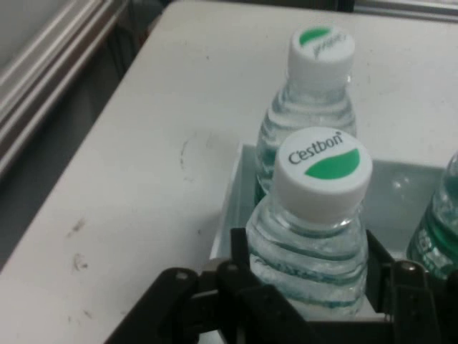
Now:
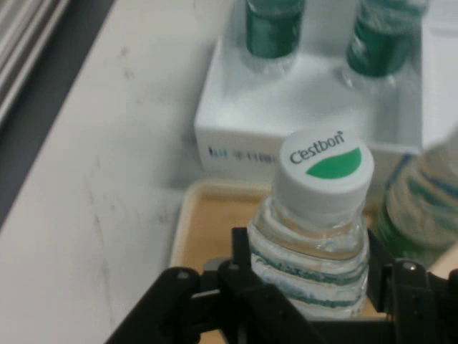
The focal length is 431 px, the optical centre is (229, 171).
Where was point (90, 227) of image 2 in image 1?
out of view
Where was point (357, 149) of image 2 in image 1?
moved
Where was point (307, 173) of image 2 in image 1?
moved
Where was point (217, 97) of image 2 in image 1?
hidden
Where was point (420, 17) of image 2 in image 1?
out of view
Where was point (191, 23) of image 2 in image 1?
[178, 188]
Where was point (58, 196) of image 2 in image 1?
out of view
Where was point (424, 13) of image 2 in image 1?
out of view
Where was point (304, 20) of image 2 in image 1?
hidden
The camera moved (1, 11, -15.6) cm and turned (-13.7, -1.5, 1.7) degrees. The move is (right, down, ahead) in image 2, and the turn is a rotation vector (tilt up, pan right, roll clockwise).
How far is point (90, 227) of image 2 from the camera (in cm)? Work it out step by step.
In image 1: out of view, so can't triangulate
Depth ≈ 42.4 cm
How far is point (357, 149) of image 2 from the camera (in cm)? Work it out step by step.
In image 1: it moved, so can't triangulate
Depth ≈ 15.0 cm
